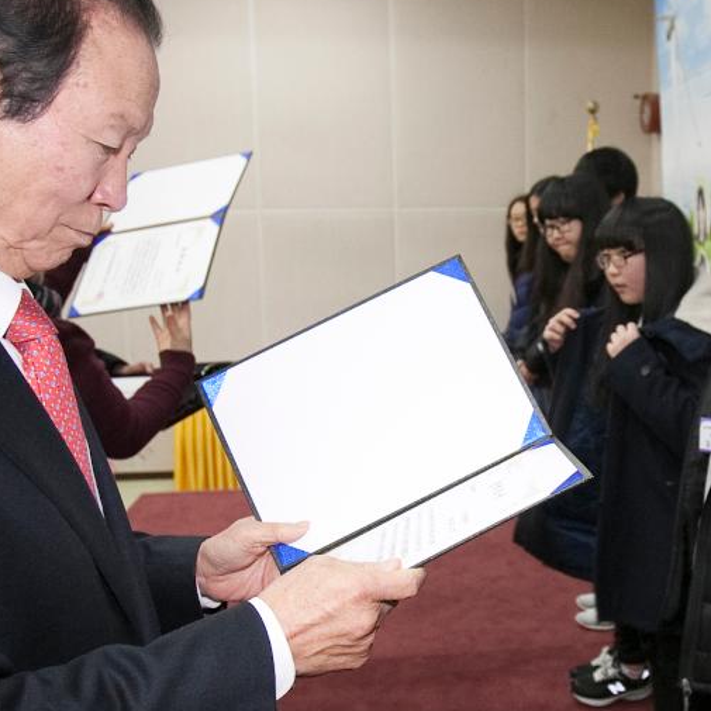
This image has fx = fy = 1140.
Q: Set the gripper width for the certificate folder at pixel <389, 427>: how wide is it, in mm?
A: The certificate folder at pixel <389, 427>: about 299 mm.
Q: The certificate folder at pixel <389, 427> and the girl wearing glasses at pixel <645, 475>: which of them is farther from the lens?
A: The farther one is the girl wearing glasses.
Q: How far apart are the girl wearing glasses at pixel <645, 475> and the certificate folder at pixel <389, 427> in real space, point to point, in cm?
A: It comes to 126.2 cm.
